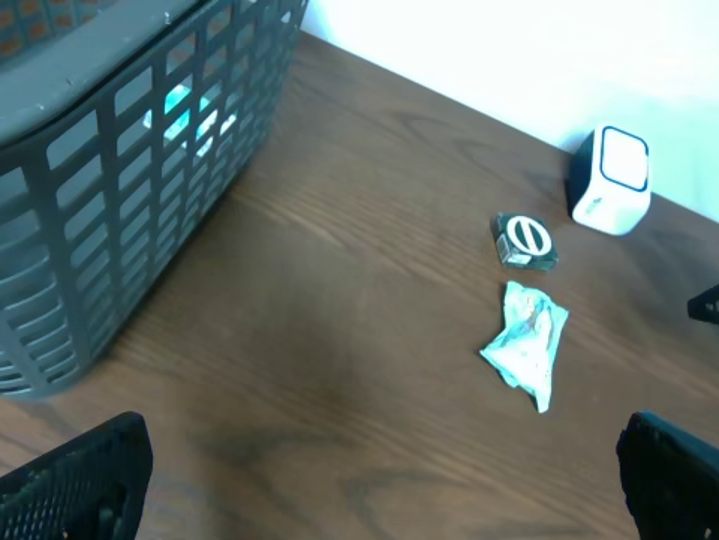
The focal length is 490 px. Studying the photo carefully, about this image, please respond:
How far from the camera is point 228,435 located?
36.1 centimetres

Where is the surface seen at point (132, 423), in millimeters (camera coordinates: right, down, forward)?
(-43, 29, 94)

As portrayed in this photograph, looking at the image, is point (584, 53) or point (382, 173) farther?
point (584, 53)

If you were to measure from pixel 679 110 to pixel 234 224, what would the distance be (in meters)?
0.600

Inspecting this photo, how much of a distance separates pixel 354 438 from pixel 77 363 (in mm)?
203

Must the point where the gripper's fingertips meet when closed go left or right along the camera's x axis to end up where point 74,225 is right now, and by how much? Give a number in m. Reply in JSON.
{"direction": "left", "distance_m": 0.128}

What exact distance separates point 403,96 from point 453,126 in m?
0.081

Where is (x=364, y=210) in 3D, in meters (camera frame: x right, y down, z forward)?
(0.006, -0.064, 0.530)

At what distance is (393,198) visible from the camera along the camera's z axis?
553mm

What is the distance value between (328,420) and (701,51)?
0.624 meters

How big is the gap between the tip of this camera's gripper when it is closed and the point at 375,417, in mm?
317

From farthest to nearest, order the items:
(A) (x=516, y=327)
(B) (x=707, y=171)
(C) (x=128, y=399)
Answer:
1. (B) (x=707, y=171)
2. (A) (x=516, y=327)
3. (C) (x=128, y=399)

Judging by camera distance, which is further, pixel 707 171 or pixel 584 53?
pixel 707 171

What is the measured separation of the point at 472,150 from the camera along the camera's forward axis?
0.650m

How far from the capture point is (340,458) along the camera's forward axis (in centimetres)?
37.4

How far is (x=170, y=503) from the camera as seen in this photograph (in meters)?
0.327

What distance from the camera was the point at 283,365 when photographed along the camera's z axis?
404 mm

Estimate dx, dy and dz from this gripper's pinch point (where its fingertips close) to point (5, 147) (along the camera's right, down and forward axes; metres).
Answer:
(-0.107, -0.070, 0.051)

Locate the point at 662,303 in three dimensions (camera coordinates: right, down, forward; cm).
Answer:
(37.8, 4.2, 58.6)

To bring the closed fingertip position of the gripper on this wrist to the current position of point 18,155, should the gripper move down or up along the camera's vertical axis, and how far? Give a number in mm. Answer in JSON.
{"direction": "up", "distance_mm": 69}

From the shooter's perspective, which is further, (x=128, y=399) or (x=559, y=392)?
(x=559, y=392)

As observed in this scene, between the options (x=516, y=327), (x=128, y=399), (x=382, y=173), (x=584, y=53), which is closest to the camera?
(x=128, y=399)

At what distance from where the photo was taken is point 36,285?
21.9 centimetres

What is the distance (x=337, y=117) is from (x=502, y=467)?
436 mm

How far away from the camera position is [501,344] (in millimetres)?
443

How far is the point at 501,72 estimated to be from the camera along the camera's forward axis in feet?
2.176

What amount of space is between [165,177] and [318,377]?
0.670ft
